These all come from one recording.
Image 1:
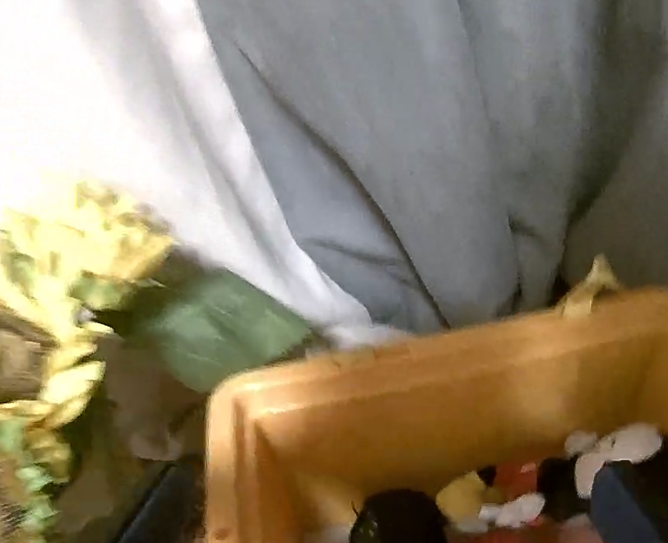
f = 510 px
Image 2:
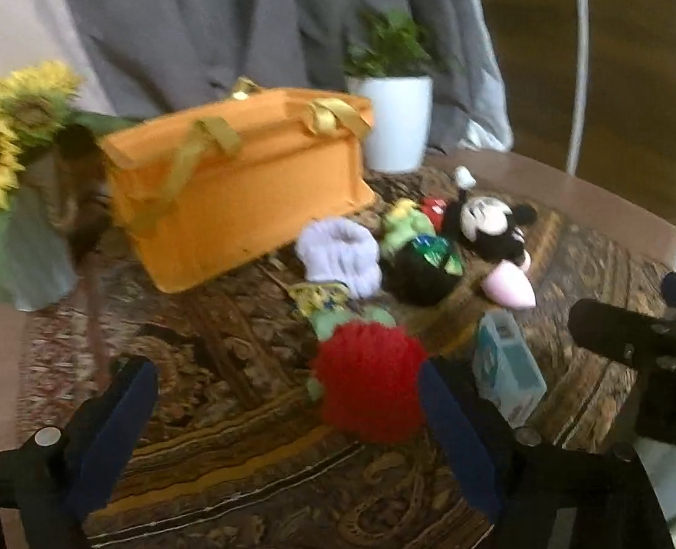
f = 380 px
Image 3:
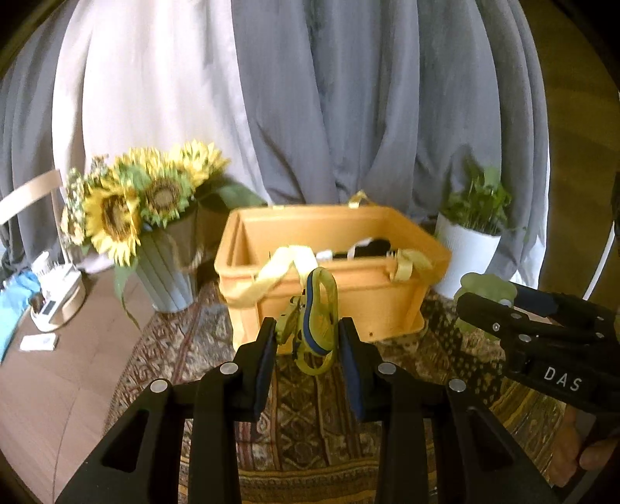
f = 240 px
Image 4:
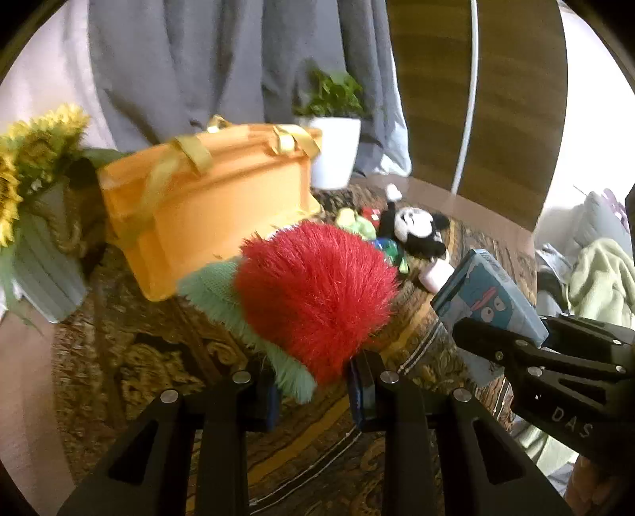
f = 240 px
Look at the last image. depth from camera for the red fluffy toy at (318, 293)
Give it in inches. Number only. 3.3
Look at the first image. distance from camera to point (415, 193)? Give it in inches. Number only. 11.6
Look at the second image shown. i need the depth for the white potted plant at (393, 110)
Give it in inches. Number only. 20.8
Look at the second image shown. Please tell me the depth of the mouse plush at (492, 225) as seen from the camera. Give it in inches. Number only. 14.7
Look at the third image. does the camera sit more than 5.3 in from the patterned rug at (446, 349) yes
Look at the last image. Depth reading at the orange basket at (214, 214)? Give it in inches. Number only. 10.0
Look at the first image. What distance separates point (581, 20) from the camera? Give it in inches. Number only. 9.9
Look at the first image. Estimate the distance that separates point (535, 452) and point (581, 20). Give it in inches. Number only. 11.2
